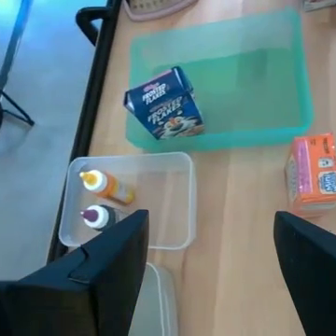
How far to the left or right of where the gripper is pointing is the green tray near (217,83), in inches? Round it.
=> 2 inches to the right
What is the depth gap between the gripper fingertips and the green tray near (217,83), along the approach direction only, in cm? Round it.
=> 42 centimeters
